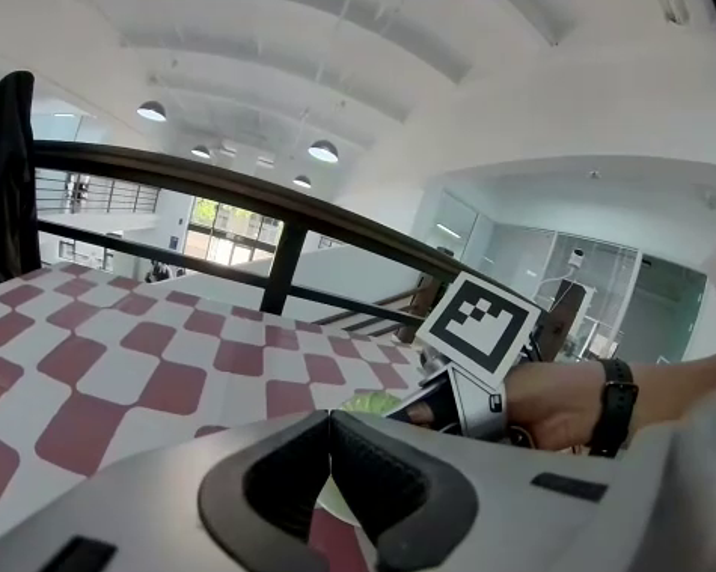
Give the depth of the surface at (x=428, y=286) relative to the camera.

around 2.42 metres

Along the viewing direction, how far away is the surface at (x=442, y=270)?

around 0.69 metres

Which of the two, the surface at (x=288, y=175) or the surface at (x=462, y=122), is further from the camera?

the surface at (x=288, y=175)

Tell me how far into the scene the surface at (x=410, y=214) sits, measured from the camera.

around 3.25 metres

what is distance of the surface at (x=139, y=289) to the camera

around 0.33 metres

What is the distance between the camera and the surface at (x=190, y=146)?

around 4.57 metres

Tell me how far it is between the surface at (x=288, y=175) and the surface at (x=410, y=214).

around 3.89 metres

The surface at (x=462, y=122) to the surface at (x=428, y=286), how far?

around 2.03 metres

